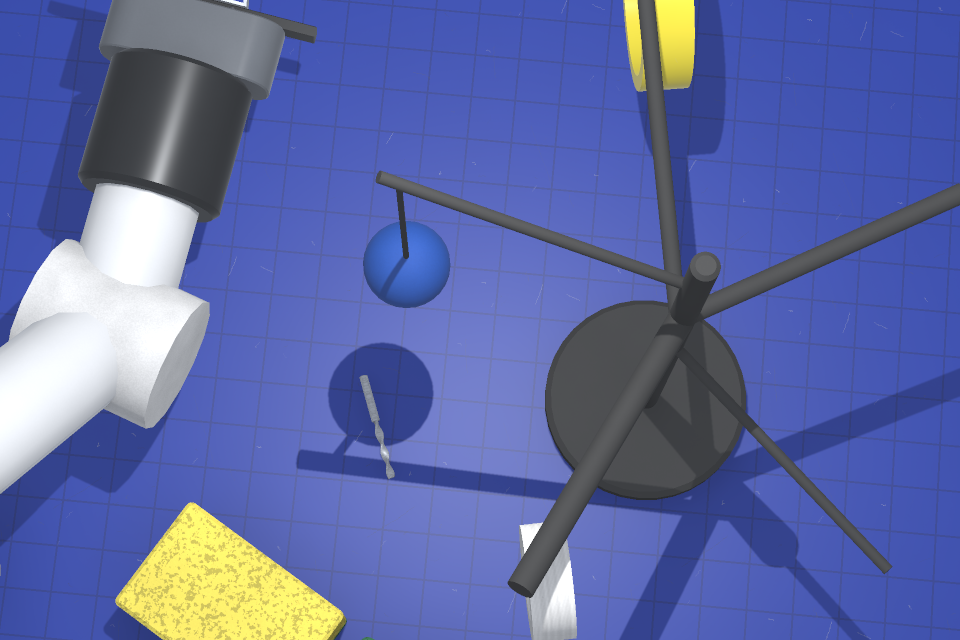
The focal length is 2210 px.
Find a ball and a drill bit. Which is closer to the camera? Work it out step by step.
Ball: at (410, 272), depth ≈ 98.9 cm
Drill bit: at (375, 421), depth ≈ 118.4 cm
Comparison: 98.9 < 118.4
Answer: ball
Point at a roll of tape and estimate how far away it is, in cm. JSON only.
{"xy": [551, 595], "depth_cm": 94.7}
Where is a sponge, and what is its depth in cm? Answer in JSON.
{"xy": [222, 589], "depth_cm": 113.0}
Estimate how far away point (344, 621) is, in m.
1.148
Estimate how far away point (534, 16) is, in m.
1.238
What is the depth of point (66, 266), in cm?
107.9
